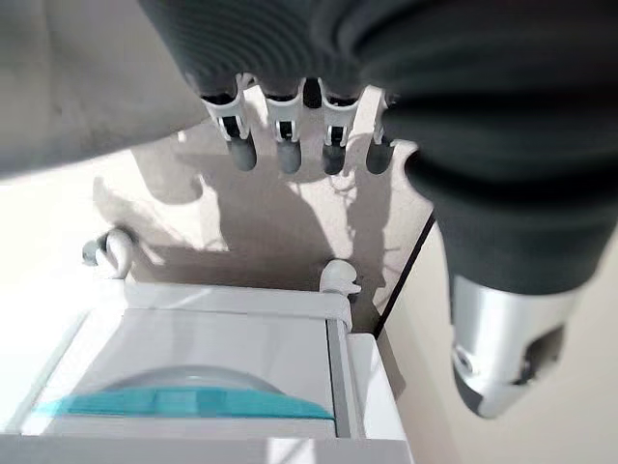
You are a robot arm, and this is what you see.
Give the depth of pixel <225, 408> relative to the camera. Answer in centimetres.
Roughly 45.4 centimetres from the viewpoint.
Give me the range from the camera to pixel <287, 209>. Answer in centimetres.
The camera is 69.4 centimetres from pixel <287, 209>.
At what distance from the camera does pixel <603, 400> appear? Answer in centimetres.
Somewhere near 32.4 centimetres.
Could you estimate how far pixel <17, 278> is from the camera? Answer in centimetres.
Maybe 83.7 centimetres.
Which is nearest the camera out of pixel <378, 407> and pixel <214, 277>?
Pixel <378, 407> is the nearer one.
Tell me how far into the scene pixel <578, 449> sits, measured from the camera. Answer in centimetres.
34.5 centimetres or so.
